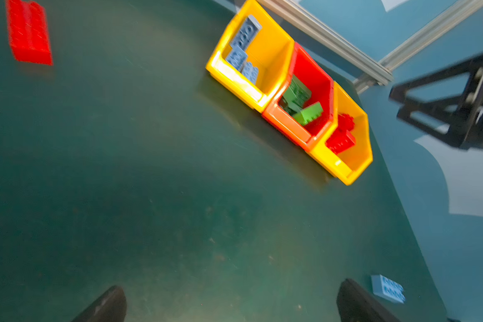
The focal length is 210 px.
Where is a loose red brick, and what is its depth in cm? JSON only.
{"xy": [29, 31], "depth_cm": 22.7}
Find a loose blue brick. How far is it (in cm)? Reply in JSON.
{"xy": [387, 288], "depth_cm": 40.7}
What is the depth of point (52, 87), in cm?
23.8
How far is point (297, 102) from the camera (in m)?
0.462
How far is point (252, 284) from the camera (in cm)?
28.1
